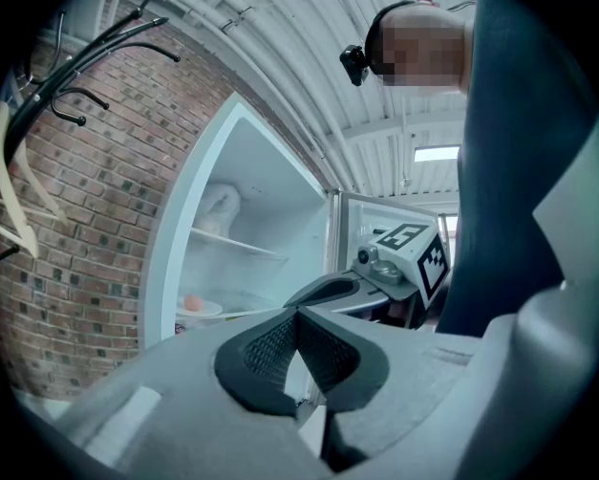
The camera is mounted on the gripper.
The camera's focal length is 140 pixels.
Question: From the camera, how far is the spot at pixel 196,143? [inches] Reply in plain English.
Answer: Around 6.4 inches.

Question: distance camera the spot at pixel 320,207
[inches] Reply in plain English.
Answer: 22.0 inches or so.

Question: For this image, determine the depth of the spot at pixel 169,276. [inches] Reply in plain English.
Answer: 5.5 inches from the camera.

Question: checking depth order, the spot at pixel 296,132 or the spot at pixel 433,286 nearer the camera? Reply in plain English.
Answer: The spot at pixel 433,286 sits closer.

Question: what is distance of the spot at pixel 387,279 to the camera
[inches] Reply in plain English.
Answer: That's 5.4 inches.

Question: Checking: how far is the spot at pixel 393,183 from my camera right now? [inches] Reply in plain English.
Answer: The camera is 95.5 inches from the spot at pixel 393,183.

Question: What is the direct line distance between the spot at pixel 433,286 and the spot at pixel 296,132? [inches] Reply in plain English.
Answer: 70.5 inches

